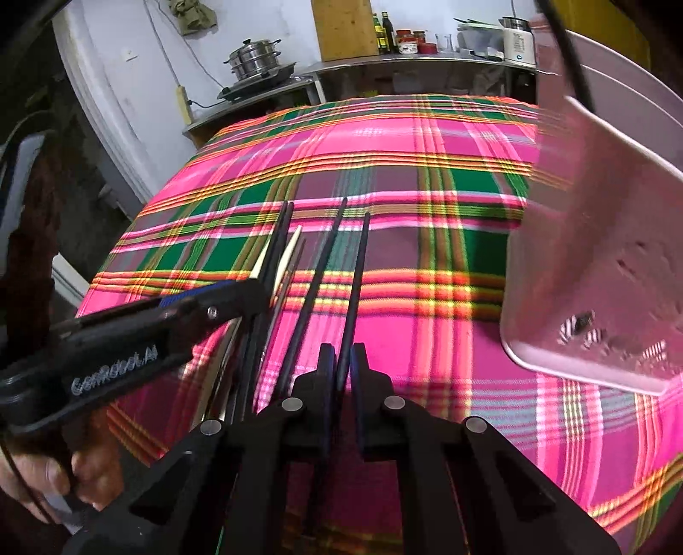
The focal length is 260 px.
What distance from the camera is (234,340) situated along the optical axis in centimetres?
14.7

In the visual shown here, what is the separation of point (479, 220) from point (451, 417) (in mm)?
127

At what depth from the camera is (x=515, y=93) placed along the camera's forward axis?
891 millimetres

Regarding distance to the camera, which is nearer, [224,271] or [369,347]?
[369,347]

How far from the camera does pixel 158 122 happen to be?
2.777ft

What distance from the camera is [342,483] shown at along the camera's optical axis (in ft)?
0.295

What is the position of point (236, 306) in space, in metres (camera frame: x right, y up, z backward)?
(-0.051, -0.010, -0.123)

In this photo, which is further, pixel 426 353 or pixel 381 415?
pixel 426 353

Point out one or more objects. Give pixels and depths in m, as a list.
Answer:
- black chopstick (357, 265): 0.159 m

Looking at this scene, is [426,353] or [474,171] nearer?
[426,353]

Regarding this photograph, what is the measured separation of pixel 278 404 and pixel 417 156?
228 millimetres

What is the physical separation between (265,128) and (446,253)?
430 mm

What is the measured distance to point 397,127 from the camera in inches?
10.34

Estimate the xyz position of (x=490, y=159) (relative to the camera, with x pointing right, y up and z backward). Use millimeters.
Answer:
(142, 120, -197)

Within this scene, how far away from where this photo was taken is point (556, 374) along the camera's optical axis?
0.293ft

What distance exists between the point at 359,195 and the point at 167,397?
203 mm

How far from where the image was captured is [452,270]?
0.461ft

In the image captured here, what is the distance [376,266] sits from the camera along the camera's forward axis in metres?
0.155
